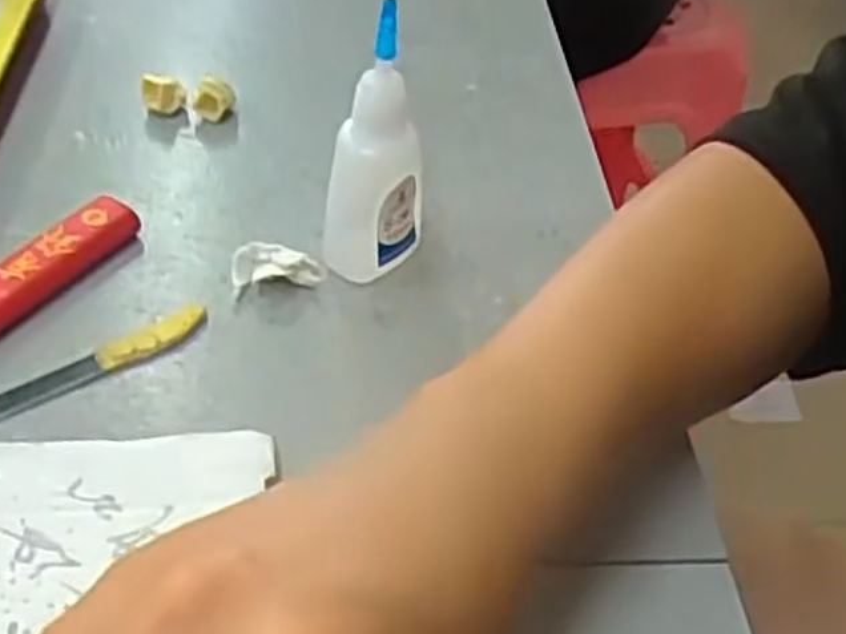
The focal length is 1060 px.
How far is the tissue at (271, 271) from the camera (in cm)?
33.8
